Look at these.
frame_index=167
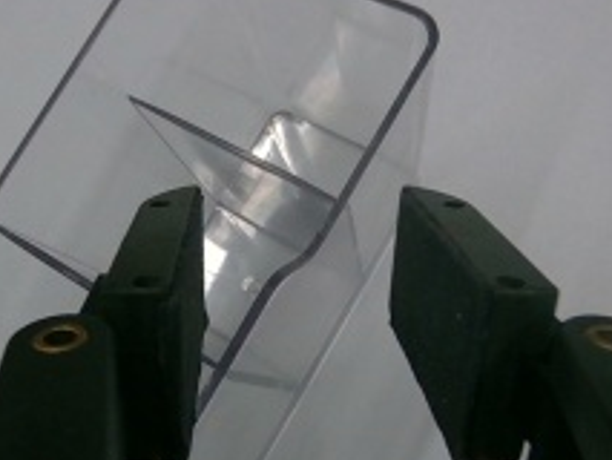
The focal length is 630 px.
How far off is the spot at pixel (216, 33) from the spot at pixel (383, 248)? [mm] 88
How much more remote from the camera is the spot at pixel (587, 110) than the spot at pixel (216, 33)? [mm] 46
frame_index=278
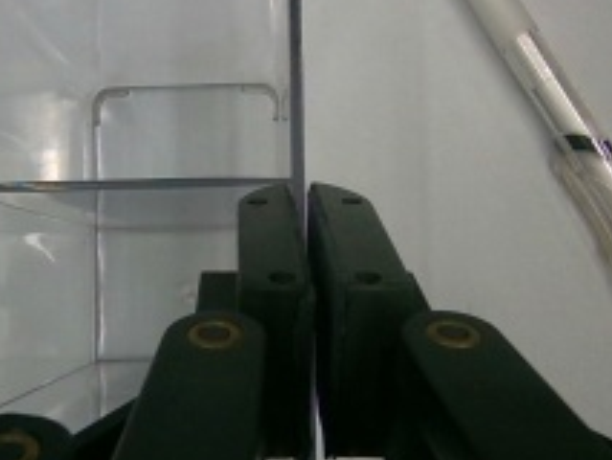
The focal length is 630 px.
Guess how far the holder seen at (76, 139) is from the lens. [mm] 189
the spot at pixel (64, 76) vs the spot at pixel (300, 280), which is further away spot at pixel (64, 76)
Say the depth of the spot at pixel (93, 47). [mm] 191
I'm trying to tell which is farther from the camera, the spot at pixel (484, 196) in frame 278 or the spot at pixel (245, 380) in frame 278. spot at pixel (484, 196) in frame 278
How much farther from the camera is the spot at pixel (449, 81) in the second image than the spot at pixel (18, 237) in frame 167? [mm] 57
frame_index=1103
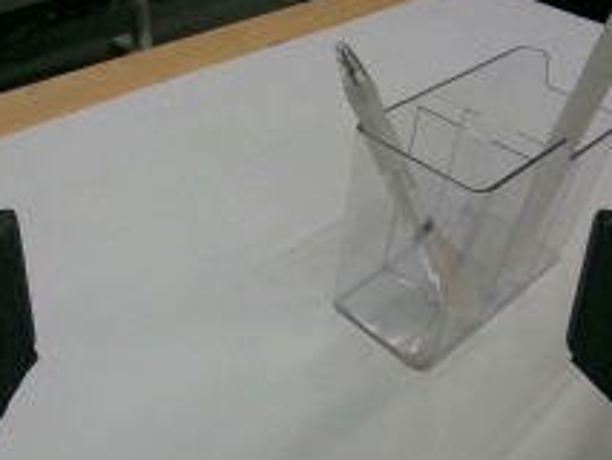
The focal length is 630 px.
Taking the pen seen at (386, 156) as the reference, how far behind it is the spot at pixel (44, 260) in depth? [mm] 82
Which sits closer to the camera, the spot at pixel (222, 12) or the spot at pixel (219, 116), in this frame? spot at pixel (219, 116)
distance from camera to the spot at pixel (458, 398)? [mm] 281
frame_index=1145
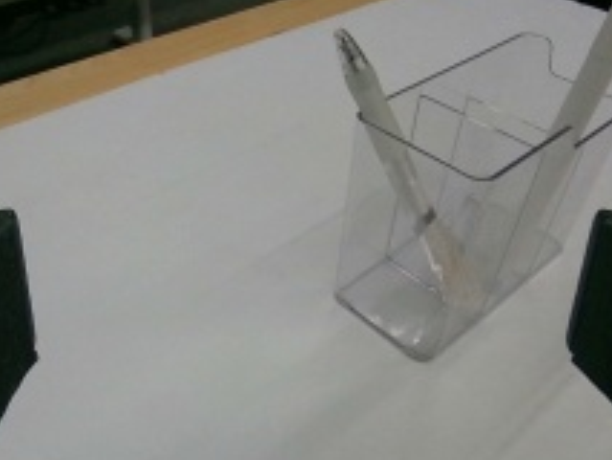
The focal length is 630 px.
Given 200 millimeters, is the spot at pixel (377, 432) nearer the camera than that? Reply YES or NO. NO.
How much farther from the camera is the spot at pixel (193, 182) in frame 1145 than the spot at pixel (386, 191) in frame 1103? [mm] 126
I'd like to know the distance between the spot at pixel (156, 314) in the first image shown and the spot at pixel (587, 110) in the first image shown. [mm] 185
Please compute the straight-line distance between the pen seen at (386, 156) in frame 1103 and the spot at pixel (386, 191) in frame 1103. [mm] 16
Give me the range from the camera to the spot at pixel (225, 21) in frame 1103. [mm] 2314
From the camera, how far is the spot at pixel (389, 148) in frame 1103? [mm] 246
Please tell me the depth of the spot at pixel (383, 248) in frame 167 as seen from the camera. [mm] 213
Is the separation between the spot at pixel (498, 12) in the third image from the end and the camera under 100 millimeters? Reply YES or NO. NO.
